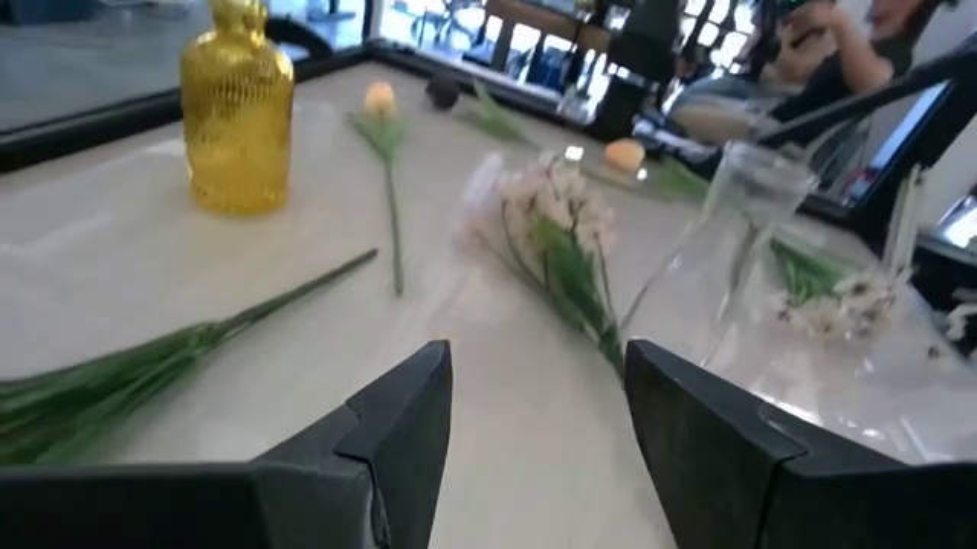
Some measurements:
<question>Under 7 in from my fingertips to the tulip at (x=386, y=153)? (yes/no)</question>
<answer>No.</answer>
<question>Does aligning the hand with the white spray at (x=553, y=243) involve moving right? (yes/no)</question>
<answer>Yes.</answer>
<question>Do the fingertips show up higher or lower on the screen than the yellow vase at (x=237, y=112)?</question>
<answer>The fingertips are lower in the picture.</answer>
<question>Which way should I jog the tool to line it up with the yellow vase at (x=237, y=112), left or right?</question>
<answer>Going by the photo, left.</answer>
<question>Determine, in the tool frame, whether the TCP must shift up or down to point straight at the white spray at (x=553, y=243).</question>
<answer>The gripper should go down.</answer>
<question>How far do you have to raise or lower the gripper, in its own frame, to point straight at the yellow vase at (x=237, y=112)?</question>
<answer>It's 4.9 cm up in the gripper's frame.</answer>
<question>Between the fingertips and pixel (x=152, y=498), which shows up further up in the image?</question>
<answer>In the image, the fingertips appear further up.</answer>
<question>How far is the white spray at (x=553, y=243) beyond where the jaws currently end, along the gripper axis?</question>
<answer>About 26.1 cm.</answer>
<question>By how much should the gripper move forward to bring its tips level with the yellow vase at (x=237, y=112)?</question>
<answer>Looks like 22.1 cm.</answer>
